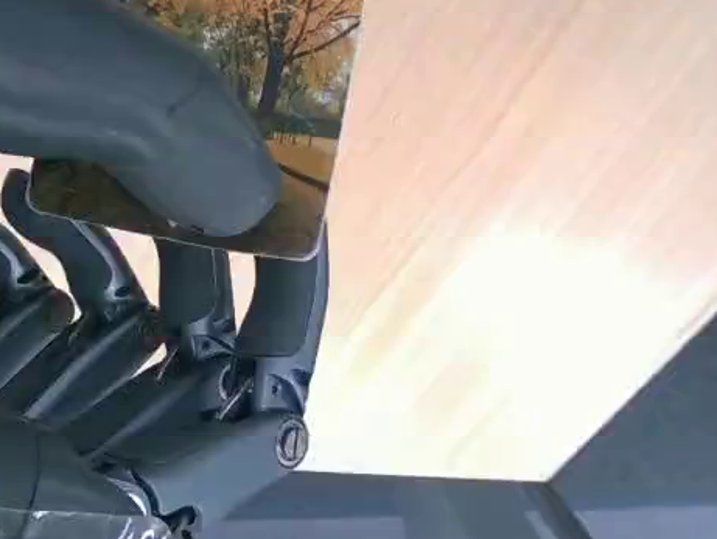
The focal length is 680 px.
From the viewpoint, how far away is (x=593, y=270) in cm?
42.9

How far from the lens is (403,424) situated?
435 mm

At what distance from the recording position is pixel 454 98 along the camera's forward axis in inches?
11.70

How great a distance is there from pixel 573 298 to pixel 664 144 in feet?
0.337

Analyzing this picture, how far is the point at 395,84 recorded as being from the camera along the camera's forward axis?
0.911ft

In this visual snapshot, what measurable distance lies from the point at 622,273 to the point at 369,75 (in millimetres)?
248

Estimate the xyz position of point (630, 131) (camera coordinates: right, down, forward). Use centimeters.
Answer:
(13.5, -6.9, 36.6)

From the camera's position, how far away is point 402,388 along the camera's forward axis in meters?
0.411

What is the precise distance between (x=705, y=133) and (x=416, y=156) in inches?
7.23

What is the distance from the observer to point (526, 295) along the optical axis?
412mm

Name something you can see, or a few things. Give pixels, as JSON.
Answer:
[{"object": "card", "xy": [254, 7]}]

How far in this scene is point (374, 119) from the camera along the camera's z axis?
283 mm

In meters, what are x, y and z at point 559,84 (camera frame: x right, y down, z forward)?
(0.088, -0.083, 0.321)

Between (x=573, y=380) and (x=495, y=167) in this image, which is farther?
(x=573, y=380)

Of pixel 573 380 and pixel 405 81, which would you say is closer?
pixel 405 81

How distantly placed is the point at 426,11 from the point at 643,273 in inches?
10.35

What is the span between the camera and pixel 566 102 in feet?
1.084
